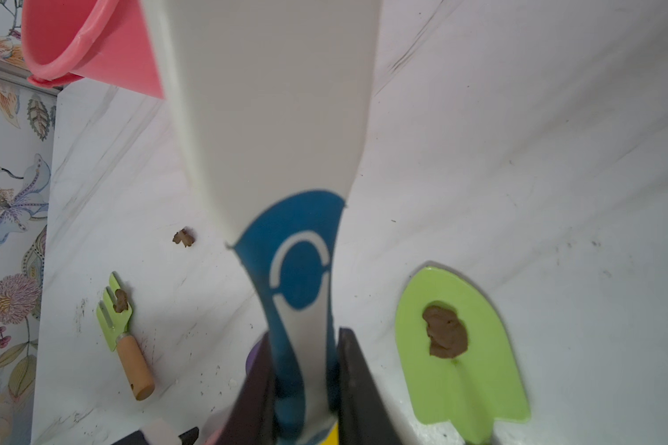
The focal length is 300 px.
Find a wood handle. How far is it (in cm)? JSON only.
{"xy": [136, 368], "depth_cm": 37.2}
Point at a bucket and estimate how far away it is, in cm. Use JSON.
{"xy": [86, 38], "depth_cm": 20.5}
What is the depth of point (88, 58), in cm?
22.6
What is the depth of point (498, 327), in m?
0.201
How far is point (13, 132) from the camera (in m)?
0.647
